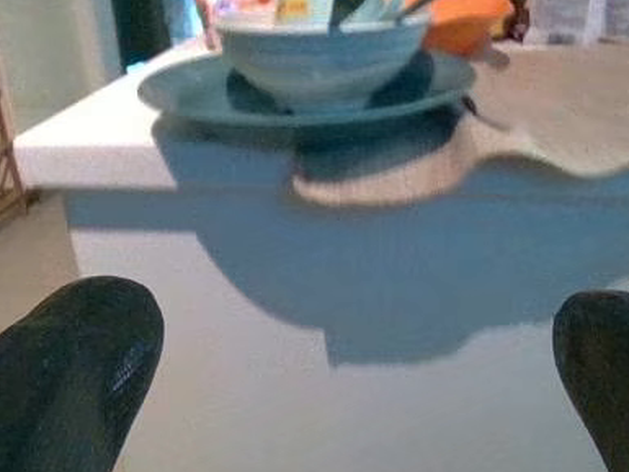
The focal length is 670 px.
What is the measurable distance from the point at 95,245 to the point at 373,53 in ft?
0.829

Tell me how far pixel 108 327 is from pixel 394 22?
0.361m

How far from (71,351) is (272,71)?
1.215 feet

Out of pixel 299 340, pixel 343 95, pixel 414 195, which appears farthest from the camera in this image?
pixel 299 340

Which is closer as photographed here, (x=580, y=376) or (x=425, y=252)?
(x=580, y=376)

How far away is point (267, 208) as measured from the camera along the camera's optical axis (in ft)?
1.531

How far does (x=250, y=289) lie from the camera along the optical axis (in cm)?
50.0

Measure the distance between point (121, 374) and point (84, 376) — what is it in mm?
11

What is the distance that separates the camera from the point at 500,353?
0.491 meters

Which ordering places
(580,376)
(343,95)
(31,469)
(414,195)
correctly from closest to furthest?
(31,469)
(580,376)
(414,195)
(343,95)

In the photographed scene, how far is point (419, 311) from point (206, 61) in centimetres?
25.3

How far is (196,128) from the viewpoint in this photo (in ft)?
1.506

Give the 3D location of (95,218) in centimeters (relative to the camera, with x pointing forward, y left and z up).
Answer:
(49.1, 16.2, 1.3)

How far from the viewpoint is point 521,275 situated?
1.508 ft

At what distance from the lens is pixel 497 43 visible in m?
0.719

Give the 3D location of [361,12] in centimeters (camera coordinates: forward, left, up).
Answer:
(44.6, -3.1, 14.9)

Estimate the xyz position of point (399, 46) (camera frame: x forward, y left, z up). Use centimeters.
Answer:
(41.9, -5.3, 11.8)

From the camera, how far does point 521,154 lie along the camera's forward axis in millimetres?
374

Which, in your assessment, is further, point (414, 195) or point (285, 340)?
point (285, 340)

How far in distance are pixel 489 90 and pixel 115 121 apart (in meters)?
0.280

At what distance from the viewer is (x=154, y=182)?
0.461 meters

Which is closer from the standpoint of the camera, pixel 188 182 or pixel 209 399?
pixel 188 182

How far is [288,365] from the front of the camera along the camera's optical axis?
0.528m
